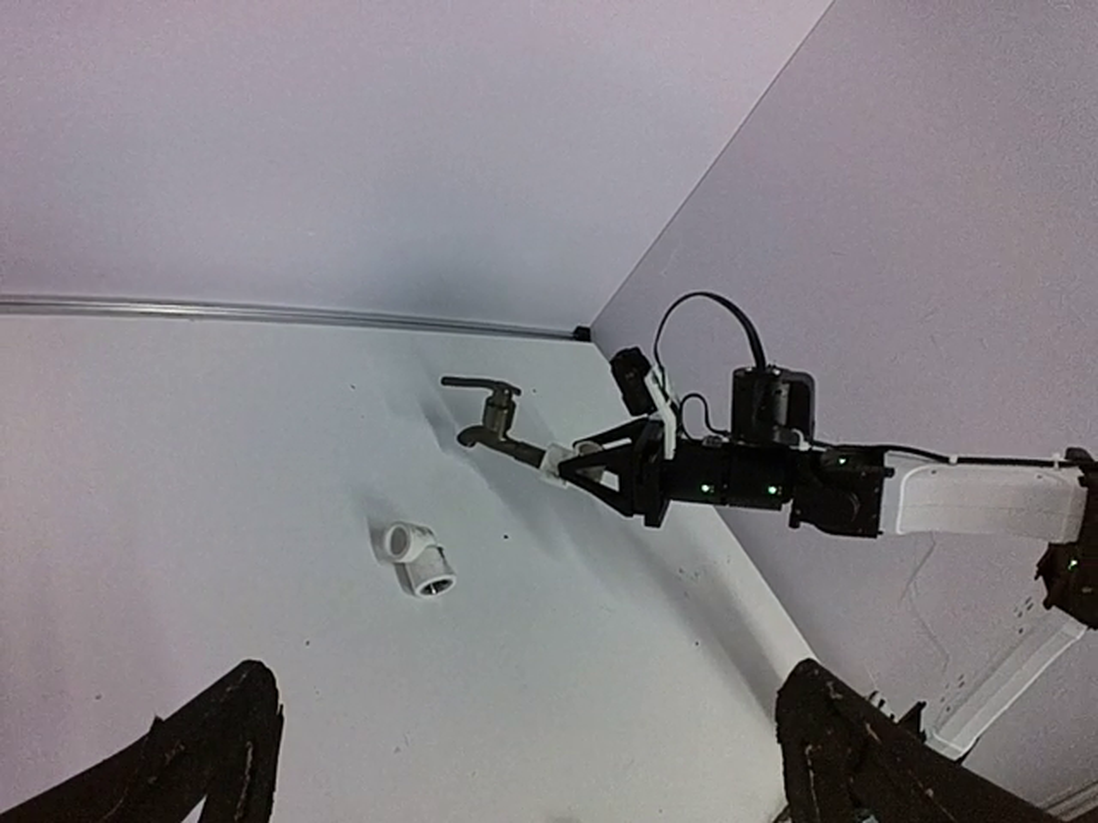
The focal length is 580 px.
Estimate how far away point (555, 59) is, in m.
0.586
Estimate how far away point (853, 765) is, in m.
0.066
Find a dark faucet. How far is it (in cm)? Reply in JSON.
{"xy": [498, 419], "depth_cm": 57.6}
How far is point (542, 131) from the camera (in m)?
0.658
